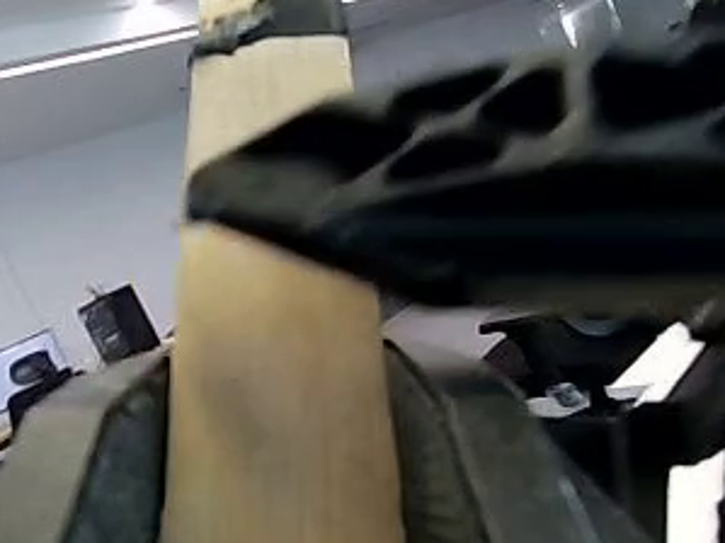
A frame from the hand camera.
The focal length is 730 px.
Please tell me the depth of the surface at <447, 498> as seen from the camera.
A) 13.1 cm
B) 6.9 cm
B

What's the distance from my viewpoint to the surface at <265, 473>?
A) 4.8 cm
B) 2.9 cm
C) 7.9 cm
C

Let me know the depth of the surface at <241, 3>.
A) 3.9 cm
B) 20.7 cm
C) 11.9 cm
D) 6.8 cm
C

